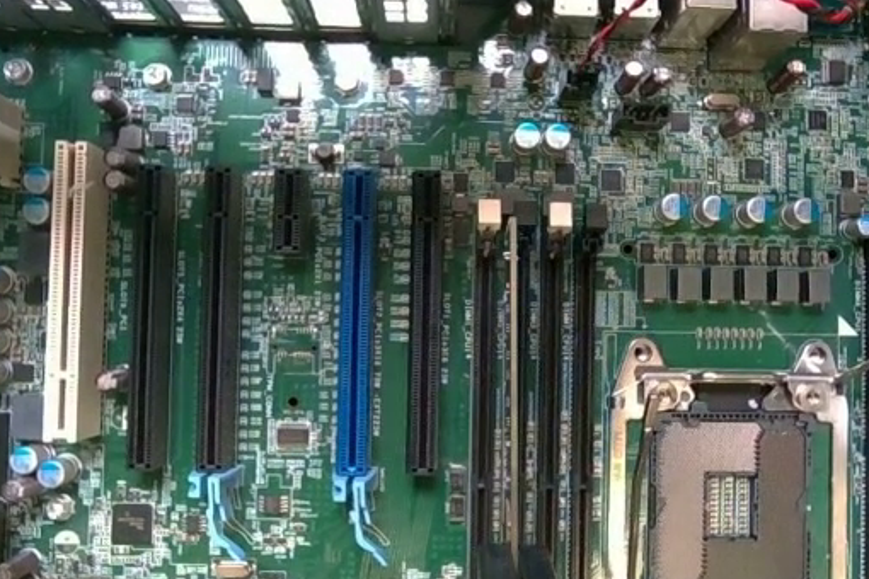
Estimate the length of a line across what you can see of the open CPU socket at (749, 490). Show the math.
Physical size ≈ 7.7 cm
Edges: (607, 488), (847, 493)
Size in the image = √((847 - 607)² + (493 - 488)²) = 240 px
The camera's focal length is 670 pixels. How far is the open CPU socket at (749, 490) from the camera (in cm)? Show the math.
Depth = focal length · physical size / size in the image = 670 · 7.7 / 240 = 21.5 cm
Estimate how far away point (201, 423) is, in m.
0.20
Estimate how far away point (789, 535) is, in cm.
20.8
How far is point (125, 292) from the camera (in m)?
0.20
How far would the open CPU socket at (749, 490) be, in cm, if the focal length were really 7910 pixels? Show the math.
Depth = focal length · physical size / size in the image = 7910 · 7.7 / 240 = 253.8 cm
